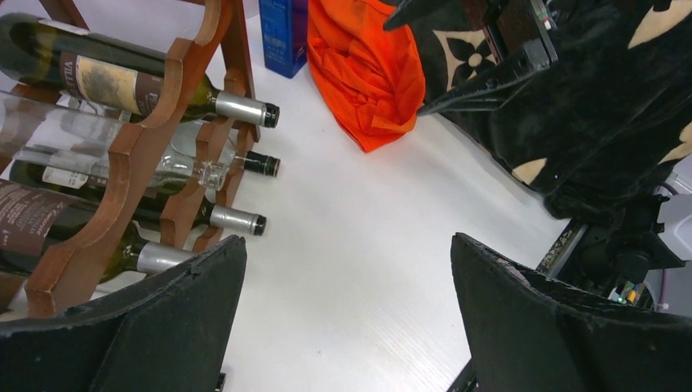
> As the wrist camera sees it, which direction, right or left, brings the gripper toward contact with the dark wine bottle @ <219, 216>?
left
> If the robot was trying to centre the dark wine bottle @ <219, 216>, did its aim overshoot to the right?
yes
